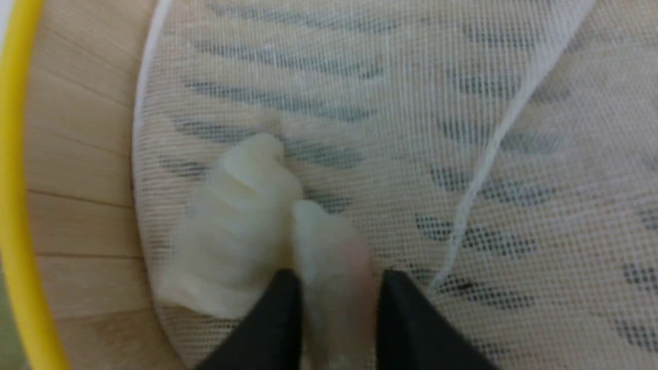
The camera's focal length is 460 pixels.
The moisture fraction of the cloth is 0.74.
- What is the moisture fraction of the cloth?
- The moisture fraction of the cloth is 0.74.
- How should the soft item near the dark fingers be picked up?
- Grip it gently so it doesn't get squashed or torn.
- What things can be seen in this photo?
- Two pale dumpling-like pieces, a meshed cloth with a white strip, a round tan container, a yellow rim and dark gripper fingers.
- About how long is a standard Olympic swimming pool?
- 50 metres
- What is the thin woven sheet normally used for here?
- stopping food from sticking
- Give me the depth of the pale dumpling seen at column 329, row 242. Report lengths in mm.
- About 117mm.
